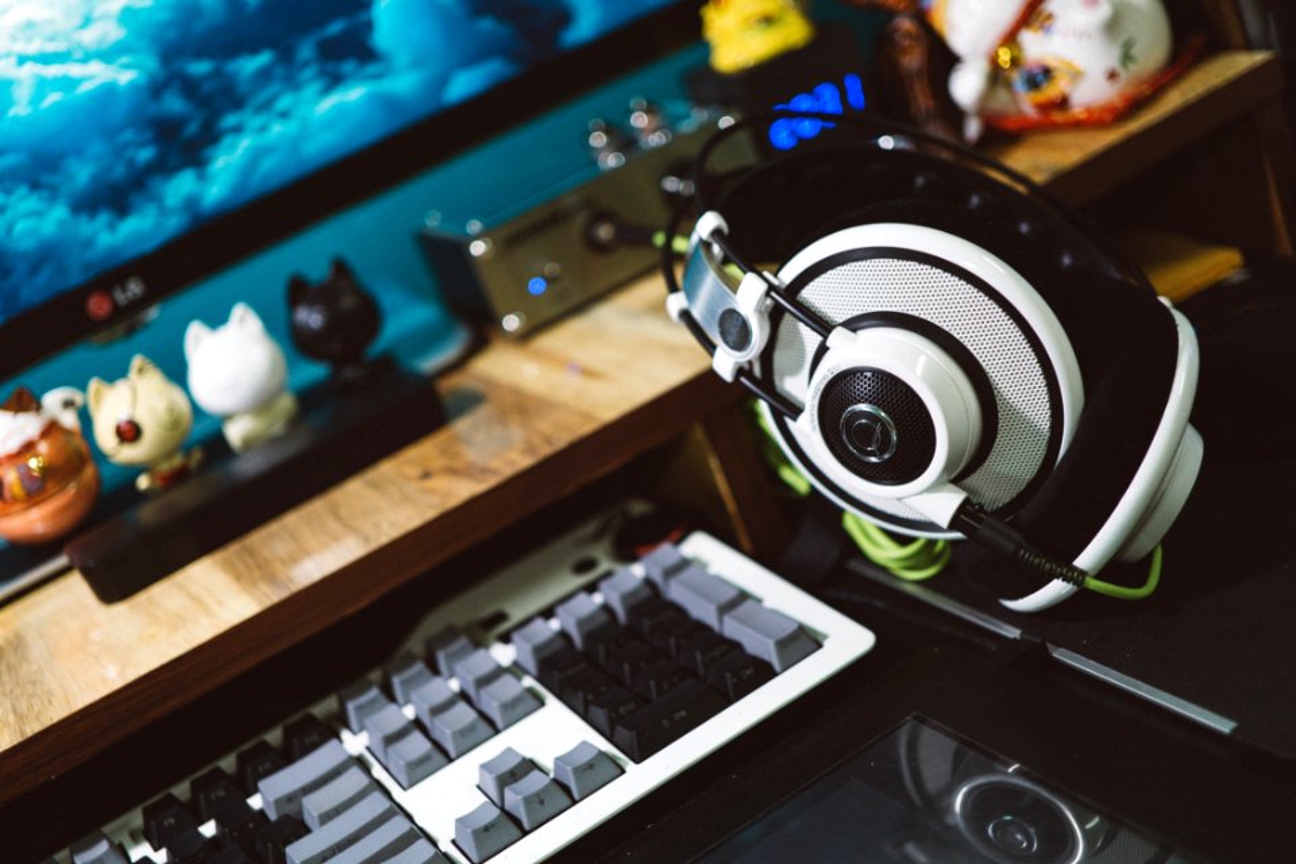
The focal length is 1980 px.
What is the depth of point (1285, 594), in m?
0.627
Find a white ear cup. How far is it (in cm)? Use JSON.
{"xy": [949, 309], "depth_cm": 61.7}
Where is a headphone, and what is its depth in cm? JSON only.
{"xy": [947, 351], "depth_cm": 61.8}
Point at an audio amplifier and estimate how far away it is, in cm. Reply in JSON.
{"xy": [562, 242], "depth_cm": 83.8}
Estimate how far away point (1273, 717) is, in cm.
58.6
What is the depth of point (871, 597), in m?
0.715
